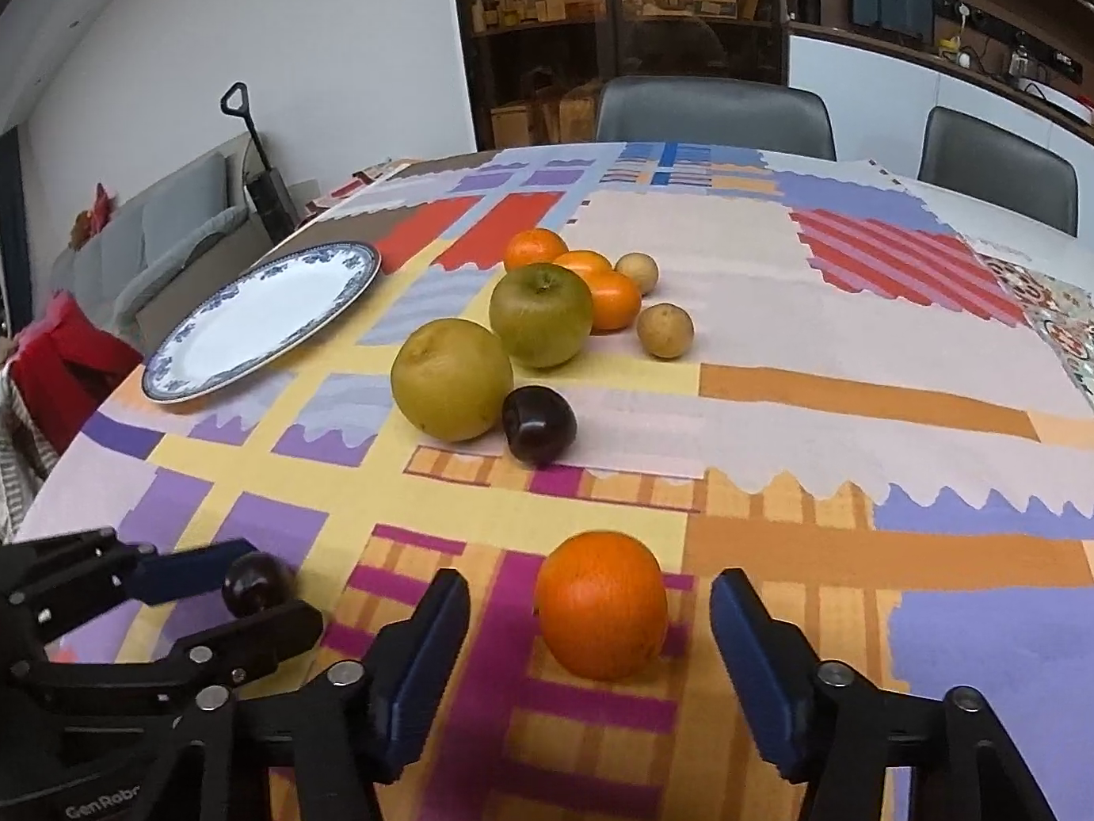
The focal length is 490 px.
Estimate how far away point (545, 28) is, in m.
0.978
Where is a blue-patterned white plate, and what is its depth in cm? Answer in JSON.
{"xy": [276, 306], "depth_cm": 32.3}
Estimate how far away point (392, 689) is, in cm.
7.2
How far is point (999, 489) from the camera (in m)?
0.161
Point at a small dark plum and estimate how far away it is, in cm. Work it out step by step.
Position in the image: (540, 424)
Edges: (526, 386), (552, 462)
Apparent span = sqrt((552 - 526)^2 + (462 - 386)^2) = 80 px
Physical span ≈ 3.0 cm
Depth = focal length * physical span / apparent span = 490 * 3.0 / 80 = 18.4 cm
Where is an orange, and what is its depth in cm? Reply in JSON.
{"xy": [602, 606], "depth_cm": 11.0}
